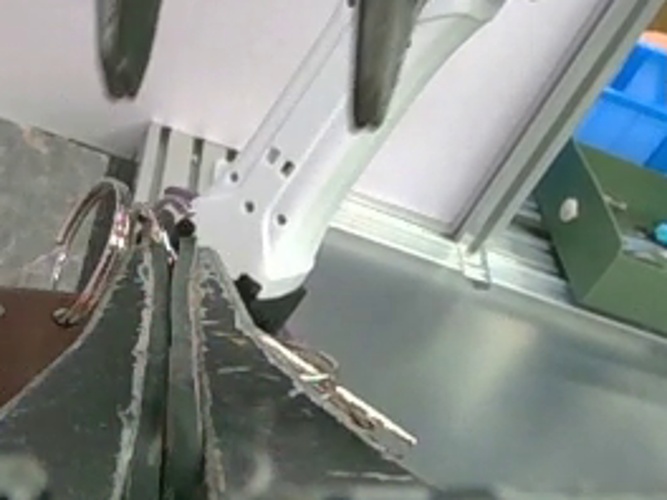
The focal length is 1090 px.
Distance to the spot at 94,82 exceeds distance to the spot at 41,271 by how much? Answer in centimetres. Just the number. 13.8
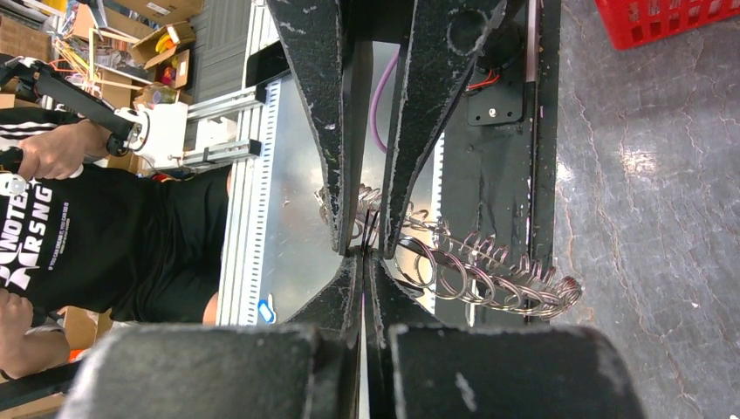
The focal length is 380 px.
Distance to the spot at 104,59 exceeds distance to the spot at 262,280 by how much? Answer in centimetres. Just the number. 180.4
